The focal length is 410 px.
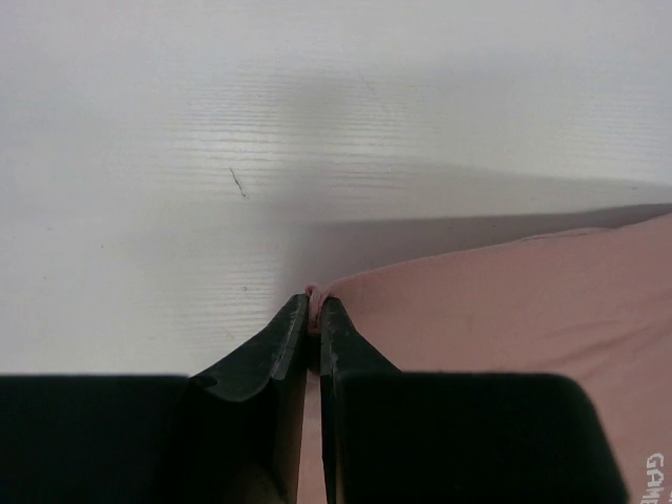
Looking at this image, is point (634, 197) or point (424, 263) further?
point (634, 197)

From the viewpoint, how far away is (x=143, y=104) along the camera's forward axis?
0.695 feet

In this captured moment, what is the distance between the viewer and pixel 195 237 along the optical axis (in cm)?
23.4

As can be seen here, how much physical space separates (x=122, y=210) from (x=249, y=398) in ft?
0.66

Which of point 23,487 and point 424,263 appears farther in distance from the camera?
point 424,263

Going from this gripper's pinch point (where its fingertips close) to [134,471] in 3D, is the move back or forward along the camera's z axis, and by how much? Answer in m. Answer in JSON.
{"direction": "back", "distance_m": 0.116}

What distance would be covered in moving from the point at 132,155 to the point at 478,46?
19.3cm

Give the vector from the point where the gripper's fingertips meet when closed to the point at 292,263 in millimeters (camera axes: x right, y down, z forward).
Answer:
(-18, -14, 92)

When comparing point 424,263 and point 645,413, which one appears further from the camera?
point 645,413

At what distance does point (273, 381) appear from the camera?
7.9 cm

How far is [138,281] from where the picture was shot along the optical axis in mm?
239

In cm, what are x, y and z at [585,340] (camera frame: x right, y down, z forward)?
(15.8, 5.1, 25.3)

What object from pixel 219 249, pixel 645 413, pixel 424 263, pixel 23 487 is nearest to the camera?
pixel 23 487

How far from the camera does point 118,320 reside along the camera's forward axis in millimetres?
245

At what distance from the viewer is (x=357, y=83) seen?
21.5cm

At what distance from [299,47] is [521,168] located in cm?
13.9

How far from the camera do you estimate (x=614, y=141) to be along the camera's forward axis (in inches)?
9.11

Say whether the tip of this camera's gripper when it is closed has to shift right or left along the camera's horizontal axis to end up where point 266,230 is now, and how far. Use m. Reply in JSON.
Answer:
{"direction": "left", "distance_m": 0.032}

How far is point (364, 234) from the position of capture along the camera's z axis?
0.783 ft

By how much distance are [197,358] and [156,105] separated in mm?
149

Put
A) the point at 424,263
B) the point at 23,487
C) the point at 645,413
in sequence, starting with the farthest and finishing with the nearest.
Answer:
the point at 645,413 > the point at 424,263 > the point at 23,487

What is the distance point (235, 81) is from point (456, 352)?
19.3 cm

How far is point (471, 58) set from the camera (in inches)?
8.48

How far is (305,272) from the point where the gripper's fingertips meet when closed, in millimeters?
95

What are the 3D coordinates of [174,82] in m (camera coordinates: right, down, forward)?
(-0.081, -0.091, 0.210)

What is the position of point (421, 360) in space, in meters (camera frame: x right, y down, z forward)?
(0.052, 0.059, 0.236)

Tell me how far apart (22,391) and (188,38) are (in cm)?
21.5
